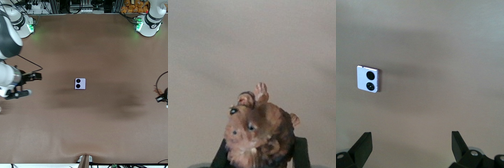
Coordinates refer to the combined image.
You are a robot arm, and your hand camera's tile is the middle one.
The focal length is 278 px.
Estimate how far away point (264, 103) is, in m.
0.134
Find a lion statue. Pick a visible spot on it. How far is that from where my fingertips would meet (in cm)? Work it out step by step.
Where the fingertips would meet: pixel (264, 164), depth ≈ 16.4 cm
Lion statue: pixel (258, 145), depth ≈ 12.0 cm
Ahead = object depth − fingertip depth = 12.0 − 16.4 = -4.4 cm
Right of the fingertips ≈ 0.0 cm
Down from the fingertips ≈ -2.5 cm
Straight-line distance = √(ahead² + right² + down²) = √((-4.4)² + 0.0² + (-2.5)²) = 5.1 cm
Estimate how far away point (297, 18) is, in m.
0.328
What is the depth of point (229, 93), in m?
0.368
